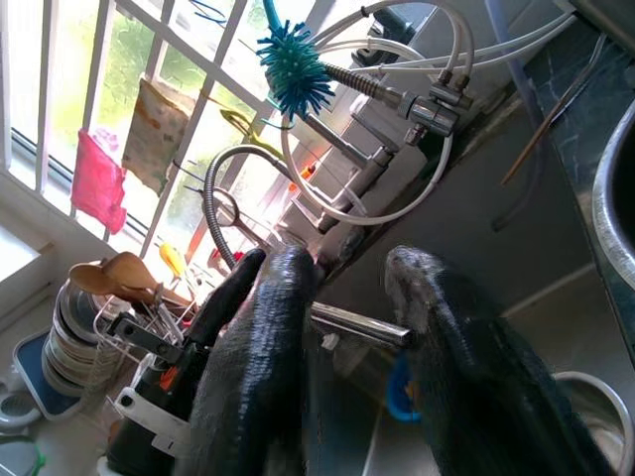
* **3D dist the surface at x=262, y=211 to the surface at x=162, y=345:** 0.562m
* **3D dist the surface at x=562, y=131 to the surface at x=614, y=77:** 0.042m
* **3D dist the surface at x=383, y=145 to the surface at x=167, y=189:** 0.479m
